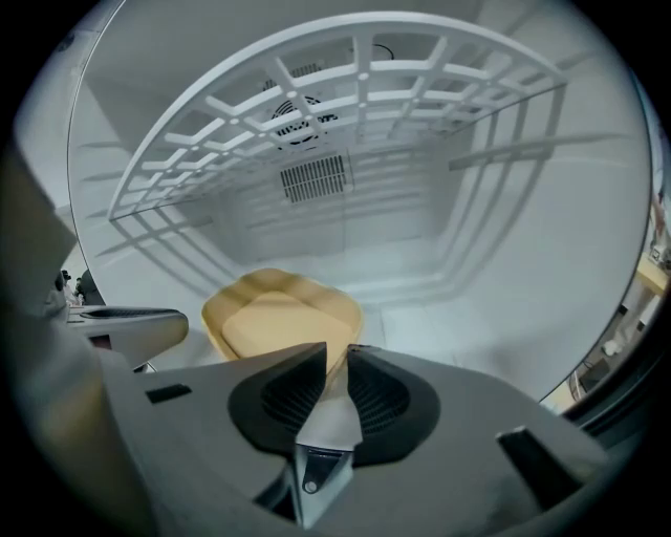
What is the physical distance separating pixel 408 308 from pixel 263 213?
0.248 metres

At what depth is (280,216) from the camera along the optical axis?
0.225 metres

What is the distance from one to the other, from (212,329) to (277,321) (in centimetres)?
8.1

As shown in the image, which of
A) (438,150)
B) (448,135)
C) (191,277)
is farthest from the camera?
(191,277)

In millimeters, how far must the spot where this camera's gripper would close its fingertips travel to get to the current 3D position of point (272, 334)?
77

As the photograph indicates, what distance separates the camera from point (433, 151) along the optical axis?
155 millimetres

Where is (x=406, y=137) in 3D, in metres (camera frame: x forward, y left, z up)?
(0.154, -0.086, 0.159)

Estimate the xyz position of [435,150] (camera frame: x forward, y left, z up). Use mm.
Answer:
(153, -125, 146)

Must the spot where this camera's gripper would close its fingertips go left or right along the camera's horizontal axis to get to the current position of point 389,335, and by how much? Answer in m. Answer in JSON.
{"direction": "right", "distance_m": 0.068}

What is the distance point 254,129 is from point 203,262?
0.208 meters

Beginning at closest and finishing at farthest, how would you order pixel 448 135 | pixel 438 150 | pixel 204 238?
pixel 448 135, pixel 438 150, pixel 204 238

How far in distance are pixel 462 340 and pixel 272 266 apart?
28.9 cm

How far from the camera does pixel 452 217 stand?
16.8 centimetres

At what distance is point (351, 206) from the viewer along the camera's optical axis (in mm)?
208

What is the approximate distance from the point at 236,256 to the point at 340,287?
0.634ft

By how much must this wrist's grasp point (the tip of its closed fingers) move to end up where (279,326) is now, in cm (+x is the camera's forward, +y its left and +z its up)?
(4.8, 5.2, -1.0)

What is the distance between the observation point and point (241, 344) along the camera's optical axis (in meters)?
0.150

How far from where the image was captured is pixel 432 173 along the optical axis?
0.556 feet

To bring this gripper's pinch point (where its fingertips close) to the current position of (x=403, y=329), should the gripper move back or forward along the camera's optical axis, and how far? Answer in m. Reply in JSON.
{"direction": "forward", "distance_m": 0.062}

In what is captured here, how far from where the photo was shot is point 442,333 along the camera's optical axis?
15.0cm

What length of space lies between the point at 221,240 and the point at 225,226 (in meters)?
0.026

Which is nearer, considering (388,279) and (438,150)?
(438,150)

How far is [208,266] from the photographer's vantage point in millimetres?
204

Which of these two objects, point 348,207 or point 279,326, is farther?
point 348,207

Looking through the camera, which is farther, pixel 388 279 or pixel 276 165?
pixel 388 279

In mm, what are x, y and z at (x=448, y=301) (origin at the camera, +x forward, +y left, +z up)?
(181, -147, -46)

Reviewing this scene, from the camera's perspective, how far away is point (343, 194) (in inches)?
7.97
